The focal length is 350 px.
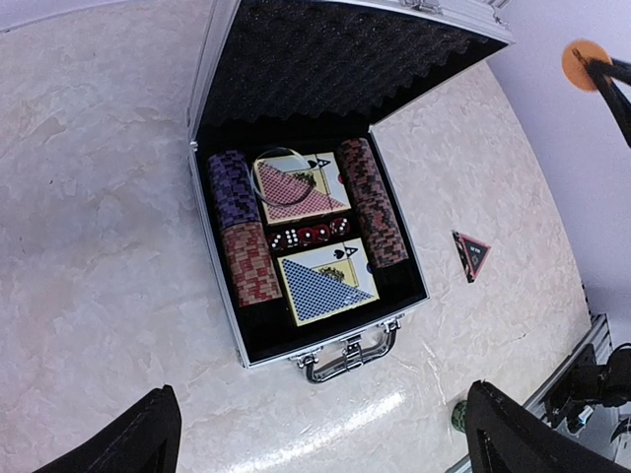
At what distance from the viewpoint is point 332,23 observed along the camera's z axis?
7.09 inches

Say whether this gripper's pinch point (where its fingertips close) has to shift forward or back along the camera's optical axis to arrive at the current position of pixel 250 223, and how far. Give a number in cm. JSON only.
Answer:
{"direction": "forward", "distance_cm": 19.9}

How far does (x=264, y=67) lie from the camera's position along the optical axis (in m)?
0.222

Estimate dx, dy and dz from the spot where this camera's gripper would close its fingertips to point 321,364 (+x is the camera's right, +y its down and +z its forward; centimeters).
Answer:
(0.4, 7.3, 23.0)

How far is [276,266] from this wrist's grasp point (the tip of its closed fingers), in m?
0.224

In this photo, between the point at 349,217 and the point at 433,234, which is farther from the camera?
the point at 433,234

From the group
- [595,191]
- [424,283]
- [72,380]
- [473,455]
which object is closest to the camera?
[473,455]

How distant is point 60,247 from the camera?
0.859 feet

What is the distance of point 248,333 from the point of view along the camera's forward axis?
0.935 ft

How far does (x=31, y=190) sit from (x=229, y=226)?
0.212m

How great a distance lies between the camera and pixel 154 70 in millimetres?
342

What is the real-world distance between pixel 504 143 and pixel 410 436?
503mm

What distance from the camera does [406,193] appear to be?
1.390 feet

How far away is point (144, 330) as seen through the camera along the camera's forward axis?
275 mm

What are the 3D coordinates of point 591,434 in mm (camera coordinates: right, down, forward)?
(547, 393, 461)

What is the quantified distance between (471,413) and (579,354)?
0.614m

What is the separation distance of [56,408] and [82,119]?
0.939 feet

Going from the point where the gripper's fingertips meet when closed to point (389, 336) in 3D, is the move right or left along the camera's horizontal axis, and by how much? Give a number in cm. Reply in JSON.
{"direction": "right", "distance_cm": 7.3}

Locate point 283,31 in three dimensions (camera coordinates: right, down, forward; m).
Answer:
(-0.019, -0.121, 0.179)

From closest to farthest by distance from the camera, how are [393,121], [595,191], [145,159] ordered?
[145,159] < [393,121] < [595,191]

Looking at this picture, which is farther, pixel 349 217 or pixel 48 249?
pixel 349 217

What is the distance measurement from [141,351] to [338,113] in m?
0.305

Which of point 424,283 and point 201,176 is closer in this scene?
point 201,176

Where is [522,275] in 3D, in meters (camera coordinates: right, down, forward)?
(0.317, 0.059, 0.473)

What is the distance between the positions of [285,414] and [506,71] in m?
0.802

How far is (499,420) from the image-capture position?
0.235 ft

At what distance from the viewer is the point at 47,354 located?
0.233 meters
